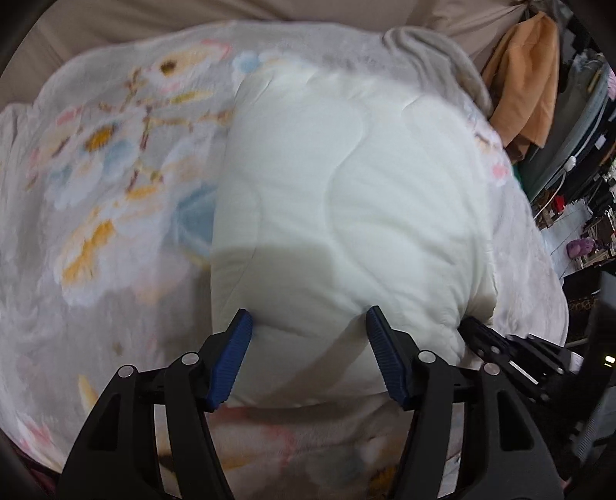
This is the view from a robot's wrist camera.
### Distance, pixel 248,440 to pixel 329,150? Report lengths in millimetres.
245 millimetres

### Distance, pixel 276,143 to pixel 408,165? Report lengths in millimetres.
90 millimetres

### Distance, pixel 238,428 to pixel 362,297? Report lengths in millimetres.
167 millimetres

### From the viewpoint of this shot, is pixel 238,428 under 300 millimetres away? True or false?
True

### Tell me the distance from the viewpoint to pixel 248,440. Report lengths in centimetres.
16.0 centimetres

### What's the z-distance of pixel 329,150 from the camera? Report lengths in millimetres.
143 millimetres

